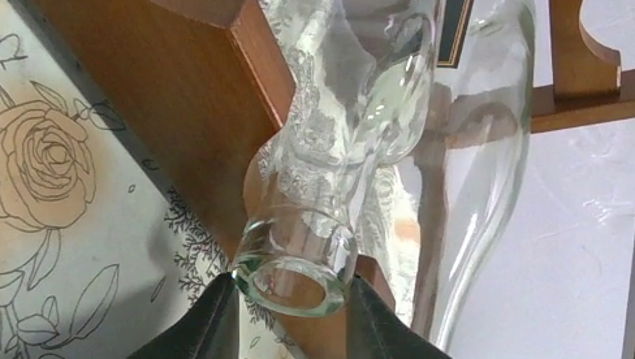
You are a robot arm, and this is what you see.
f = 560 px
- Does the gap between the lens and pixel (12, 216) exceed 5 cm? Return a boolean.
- true
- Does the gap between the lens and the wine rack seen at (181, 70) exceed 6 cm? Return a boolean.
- true
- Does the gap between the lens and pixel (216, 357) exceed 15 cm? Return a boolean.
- false
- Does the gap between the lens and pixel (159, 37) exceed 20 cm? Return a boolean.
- false
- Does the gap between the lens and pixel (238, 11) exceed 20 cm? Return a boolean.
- false
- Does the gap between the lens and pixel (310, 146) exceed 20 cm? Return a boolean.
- false
